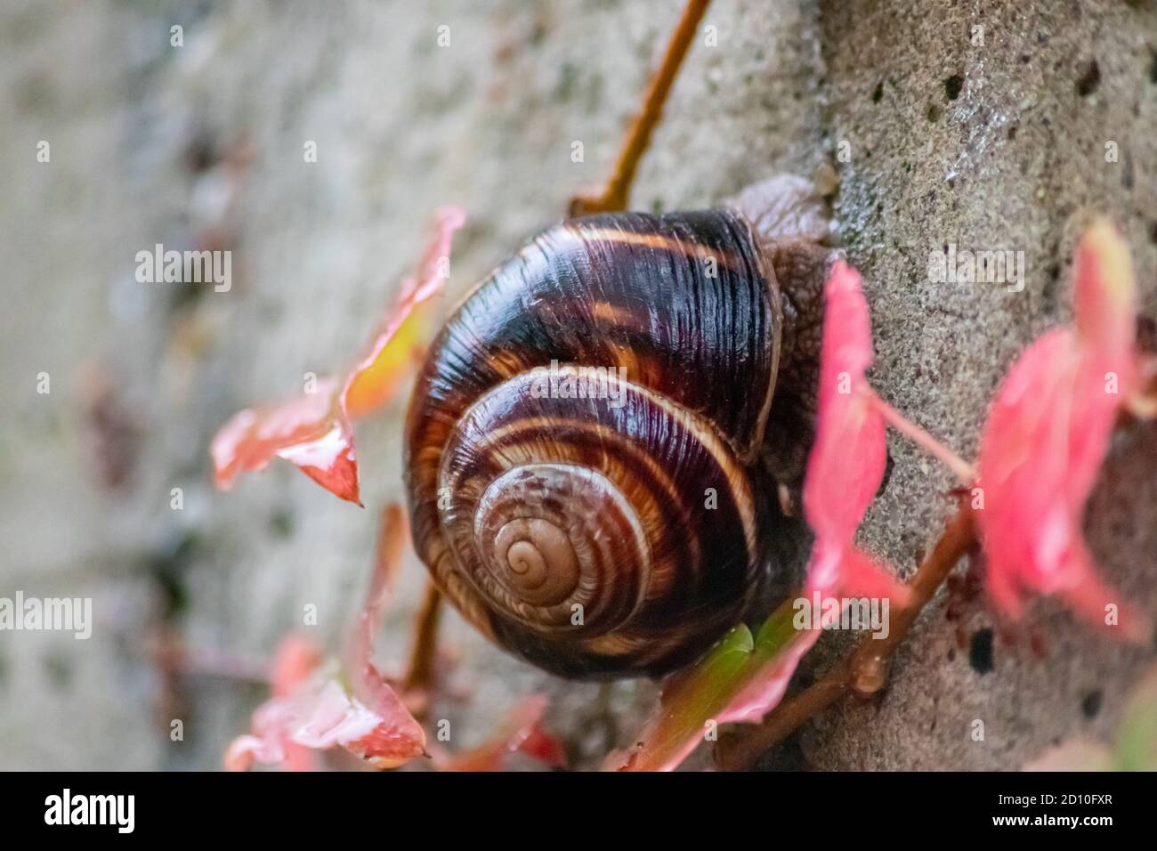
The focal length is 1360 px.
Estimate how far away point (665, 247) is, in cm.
11.7
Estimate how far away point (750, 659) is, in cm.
11.3
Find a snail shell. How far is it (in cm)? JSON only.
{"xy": [602, 449], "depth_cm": 11.4}
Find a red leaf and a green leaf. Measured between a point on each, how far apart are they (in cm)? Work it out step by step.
Red leaf: at (845, 447), depth ~ 10.1 cm
Green leaf: at (709, 692), depth ~ 11.4 cm
Offset across the image ~ 2.2 cm
Depth offset = 11.4 - 10.1 = 1.3 cm
Straight-line distance = sqrt(offset across the image**2 + depth offset**2) = sqrt(2.2**2 + 1.3**2) = 2.6 cm
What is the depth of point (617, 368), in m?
0.115
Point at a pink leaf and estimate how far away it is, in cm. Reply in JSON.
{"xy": [1060, 441], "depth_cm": 9.2}
